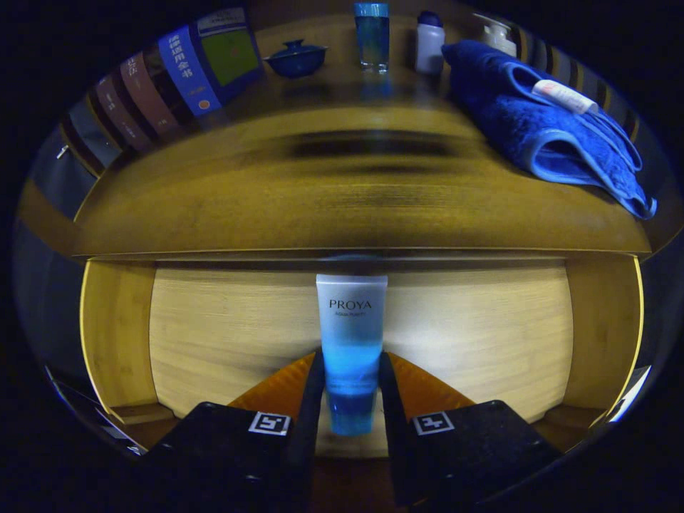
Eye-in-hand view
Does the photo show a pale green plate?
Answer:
Nope.
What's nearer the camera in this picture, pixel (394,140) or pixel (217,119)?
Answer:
Pixel (394,140).
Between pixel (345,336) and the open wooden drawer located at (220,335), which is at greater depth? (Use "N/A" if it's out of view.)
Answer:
The open wooden drawer located at (220,335).
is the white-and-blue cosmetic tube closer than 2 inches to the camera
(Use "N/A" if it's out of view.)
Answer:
Nope.
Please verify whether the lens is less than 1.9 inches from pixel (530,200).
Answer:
Nope.
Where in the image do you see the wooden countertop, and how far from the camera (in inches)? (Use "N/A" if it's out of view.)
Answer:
(320,199), 3.7 inches
